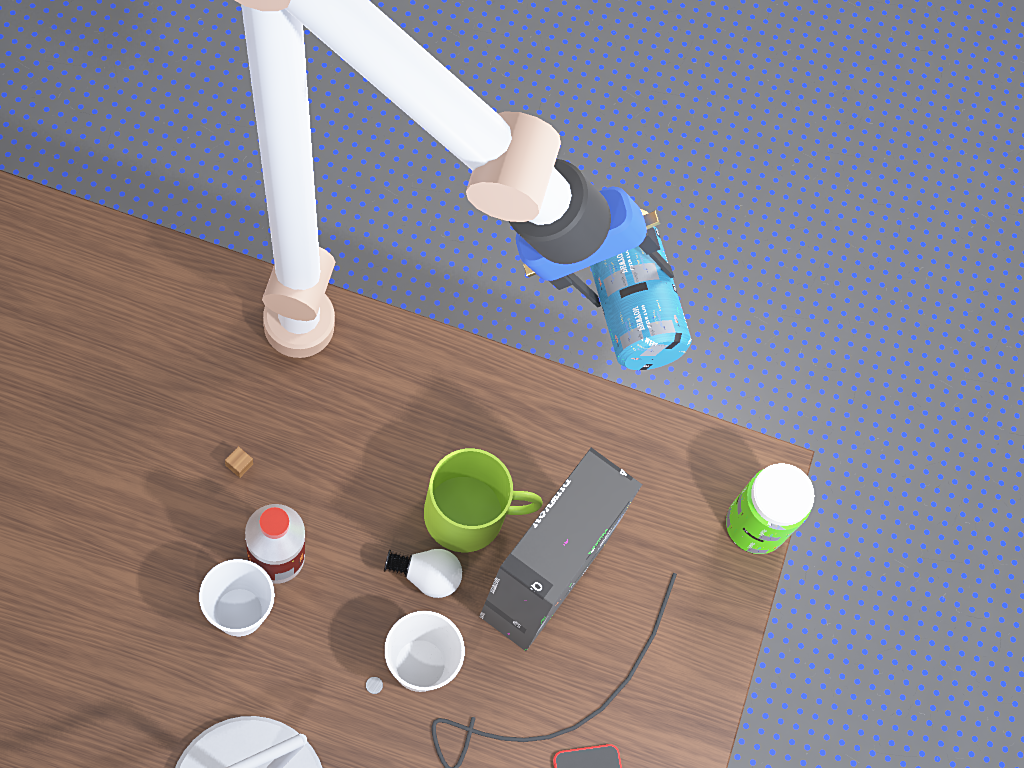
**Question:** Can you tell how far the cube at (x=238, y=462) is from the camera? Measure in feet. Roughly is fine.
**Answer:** 6

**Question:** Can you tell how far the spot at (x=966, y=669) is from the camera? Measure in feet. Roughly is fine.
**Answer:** 9

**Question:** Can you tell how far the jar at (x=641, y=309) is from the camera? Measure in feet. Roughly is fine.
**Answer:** 5

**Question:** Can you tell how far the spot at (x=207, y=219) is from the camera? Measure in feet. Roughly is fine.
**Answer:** 9

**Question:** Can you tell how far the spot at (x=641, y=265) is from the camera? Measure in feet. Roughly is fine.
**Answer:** 5

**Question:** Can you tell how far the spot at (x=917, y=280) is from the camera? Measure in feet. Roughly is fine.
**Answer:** 9

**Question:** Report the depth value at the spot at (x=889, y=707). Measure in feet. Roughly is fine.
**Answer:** 9

